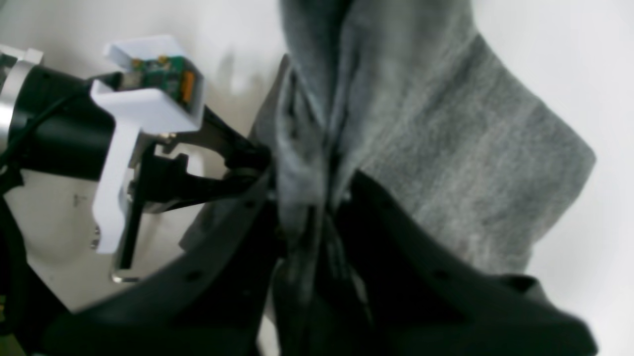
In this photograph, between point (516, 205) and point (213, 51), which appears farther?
point (213, 51)

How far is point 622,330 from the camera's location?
16.8 cm

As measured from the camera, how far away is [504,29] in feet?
0.724

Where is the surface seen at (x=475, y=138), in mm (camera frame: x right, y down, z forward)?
(118, -30, 204)

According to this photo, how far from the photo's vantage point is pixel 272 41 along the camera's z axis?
266 millimetres

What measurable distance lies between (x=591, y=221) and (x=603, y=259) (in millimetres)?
25

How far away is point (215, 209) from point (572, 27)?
12.86 inches

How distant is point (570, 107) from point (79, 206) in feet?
1.483

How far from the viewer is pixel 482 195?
0.191 m

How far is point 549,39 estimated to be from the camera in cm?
21.3

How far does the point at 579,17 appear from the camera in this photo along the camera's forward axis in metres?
0.211

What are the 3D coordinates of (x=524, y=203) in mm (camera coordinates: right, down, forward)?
(145, 18, 189)

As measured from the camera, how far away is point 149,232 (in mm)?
253

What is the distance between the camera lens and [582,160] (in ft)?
0.619

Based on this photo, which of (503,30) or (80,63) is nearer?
(503,30)

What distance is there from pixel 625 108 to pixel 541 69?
61 mm

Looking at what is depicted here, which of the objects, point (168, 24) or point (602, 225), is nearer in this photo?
point (602, 225)

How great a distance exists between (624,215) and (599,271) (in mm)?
42

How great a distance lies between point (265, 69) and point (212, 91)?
0.185 feet

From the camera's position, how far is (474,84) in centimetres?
20.7

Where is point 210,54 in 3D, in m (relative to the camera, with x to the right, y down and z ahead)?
(-0.109, -0.127, 0.276)
